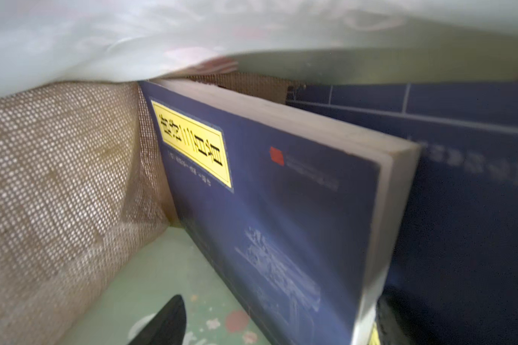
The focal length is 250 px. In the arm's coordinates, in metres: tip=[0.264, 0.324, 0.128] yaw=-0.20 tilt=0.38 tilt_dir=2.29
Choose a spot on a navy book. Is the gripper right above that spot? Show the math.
Navy book: pixel (289, 184)
Where the gripper would land: (294, 278)
Gap right in the image ≈ 0.000 m
Gap up in the image ≈ 0.042 m
Image right, in the arm's axes = (cos(yaw), sin(yaw)) = (cos(-0.20), sin(-0.20)) = (0.980, -0.199)
Image up, in the arm's axes = (-sin(yaw), cos(yaw)) = (0.199, 0.980)
Move = gap right · image right + gap up · image up = 0.000 · (0.980, -0.199) + 0.042 · (0.199, 0.980) = (0.008, 0.041) m
Target = tip + move = (0.264, 0.324) + (0.008, 0.041) = (0.272, 0.365) m
Length of the move = √(0.008² + 0.041²) = 0.042 m
Lined up (within 0.02 m)? 0.042 ≥ 0.02, so no
